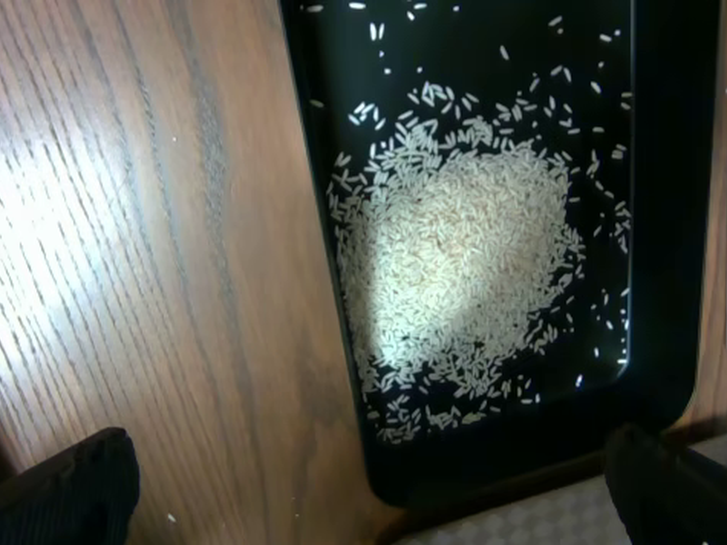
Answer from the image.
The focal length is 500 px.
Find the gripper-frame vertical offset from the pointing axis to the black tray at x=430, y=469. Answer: Down 15.0 centimeters
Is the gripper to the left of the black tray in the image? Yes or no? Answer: Yes
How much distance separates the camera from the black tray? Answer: 28.2 centimeters
